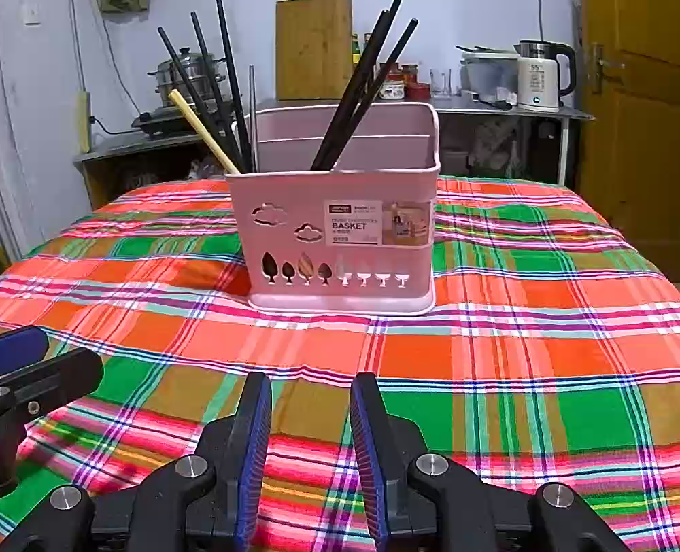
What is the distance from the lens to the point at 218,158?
0.879 ft

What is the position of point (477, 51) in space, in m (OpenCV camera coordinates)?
(0.513, -0.811, 1.307)

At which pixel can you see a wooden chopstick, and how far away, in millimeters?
(205,132), 262 millimeters

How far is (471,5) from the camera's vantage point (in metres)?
1.381

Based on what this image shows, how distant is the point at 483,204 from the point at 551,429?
0.355m

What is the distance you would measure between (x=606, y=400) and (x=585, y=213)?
0.308m

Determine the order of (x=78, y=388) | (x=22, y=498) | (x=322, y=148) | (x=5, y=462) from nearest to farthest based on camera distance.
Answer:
(x=5, y=462)
(x=78, y=388)
(x=22, y=498)
(x=322, y=148)

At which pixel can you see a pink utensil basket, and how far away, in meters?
(345, 240), 0.286 meters

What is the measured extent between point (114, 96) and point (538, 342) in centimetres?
179.2

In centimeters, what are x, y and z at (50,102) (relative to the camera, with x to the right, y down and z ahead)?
(-98.9, -61.1, 110.5)

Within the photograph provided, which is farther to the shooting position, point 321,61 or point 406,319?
point 321,61

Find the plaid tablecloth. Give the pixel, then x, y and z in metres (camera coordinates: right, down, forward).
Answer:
(549,369), at (0.131, 0.057, 0.234)

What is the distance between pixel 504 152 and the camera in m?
1.541

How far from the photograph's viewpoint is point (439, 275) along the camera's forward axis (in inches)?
13.58

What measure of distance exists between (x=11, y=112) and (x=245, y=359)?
4.360ft

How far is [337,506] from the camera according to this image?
172 mm

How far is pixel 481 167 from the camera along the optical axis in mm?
1564

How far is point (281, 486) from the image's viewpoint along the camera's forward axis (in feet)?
0.600

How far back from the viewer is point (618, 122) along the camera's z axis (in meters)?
1.215

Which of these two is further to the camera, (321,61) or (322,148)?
(321,61)
